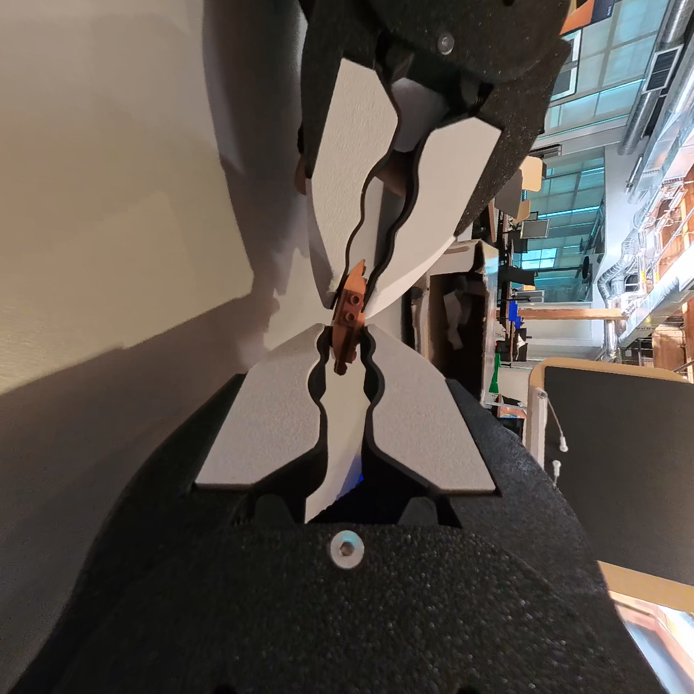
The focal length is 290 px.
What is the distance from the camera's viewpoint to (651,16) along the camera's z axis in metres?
4.290

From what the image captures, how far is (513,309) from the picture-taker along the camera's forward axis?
160.30 inches

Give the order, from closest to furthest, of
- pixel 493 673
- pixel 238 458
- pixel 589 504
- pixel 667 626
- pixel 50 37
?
pixel 493 673, pixel 238 458, pixel 50 37, pixel 589 504, pixel 667 626

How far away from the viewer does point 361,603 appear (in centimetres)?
4.4

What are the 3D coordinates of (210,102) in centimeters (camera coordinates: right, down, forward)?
(-6.2, -11.2, 13.4)

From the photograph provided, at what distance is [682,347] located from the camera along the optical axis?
4652 mm

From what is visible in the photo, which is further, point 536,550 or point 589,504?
point 589,504

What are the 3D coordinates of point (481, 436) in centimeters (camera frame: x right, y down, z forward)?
(3.5, 2.3, 7.6)

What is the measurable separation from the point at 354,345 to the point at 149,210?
0.322 ft

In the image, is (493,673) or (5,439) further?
(5,439)

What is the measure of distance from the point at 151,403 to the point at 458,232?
14.7cm

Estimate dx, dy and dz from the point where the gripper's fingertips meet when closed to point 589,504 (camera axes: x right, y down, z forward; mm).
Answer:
(377, 253, 307)

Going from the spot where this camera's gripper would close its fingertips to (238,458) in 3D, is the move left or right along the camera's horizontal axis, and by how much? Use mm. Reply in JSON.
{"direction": "left", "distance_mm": 25}

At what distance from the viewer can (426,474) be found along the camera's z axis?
6.6cm

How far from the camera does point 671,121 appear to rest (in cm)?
416.6

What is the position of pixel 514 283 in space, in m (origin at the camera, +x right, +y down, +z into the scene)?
(2.341, -0.881, 4.069)

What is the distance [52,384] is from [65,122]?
0.273ft

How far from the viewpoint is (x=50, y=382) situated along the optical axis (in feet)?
0.302

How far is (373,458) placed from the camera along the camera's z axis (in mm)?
71

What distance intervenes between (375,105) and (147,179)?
0.302 feet

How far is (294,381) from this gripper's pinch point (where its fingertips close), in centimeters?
5.8

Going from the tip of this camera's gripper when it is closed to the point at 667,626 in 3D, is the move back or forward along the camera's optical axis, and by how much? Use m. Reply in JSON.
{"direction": "forward", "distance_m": 3.271}

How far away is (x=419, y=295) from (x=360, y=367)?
0.416ft

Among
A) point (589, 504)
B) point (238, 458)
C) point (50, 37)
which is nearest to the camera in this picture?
point (238, 458)

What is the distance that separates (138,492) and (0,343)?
0.067 meters

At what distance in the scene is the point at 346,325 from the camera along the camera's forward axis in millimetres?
132

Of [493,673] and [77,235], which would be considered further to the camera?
[77,235]
